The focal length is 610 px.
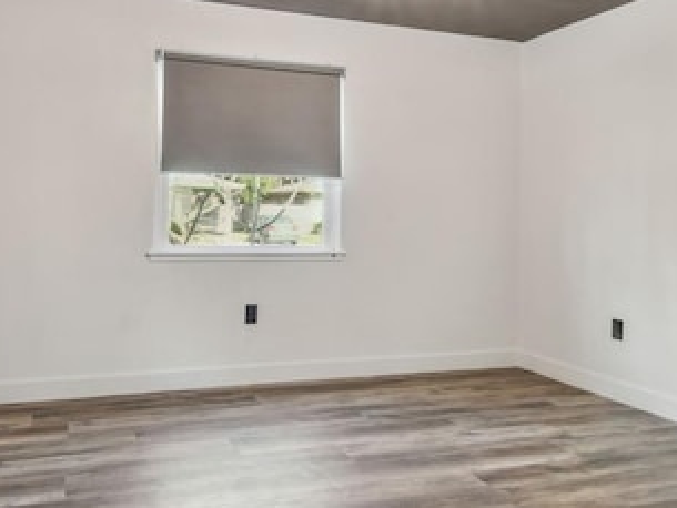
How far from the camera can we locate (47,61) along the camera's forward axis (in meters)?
3.11

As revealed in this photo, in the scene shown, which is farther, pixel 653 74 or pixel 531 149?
pixel 531 149

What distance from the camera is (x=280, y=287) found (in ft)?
12.3

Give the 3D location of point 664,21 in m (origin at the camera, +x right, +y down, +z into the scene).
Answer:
(1.76, -1.28, 3.35)

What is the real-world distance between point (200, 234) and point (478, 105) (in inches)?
84.0

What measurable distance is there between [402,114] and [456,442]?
2120 mm

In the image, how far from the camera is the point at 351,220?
12.9 ft

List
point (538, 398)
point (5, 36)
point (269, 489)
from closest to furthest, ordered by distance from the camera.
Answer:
point (269, 489) → point (5, 36) → point (538, 398)

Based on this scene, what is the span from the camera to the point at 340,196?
153 inches

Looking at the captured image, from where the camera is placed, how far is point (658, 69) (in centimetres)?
341

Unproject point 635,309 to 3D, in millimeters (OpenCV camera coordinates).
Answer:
(1673, 298, 3634)

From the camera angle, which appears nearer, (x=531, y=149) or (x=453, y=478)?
(x=453, y=478)

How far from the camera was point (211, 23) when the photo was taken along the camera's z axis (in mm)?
3462

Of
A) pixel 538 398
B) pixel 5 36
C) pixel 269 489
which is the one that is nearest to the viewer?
pixel 269 489

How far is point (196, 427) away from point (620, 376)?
96.0 inches

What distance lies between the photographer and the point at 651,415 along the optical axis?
11.4ft

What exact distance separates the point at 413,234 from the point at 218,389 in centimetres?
161

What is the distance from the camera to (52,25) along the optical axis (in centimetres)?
311

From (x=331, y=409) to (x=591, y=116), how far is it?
238cm

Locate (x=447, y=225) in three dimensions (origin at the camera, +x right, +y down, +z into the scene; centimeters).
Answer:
(73, -21, 422)

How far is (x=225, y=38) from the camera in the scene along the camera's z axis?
350cm

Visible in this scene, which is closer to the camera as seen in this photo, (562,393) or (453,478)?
(453,478)

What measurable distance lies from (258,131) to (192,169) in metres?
0.47
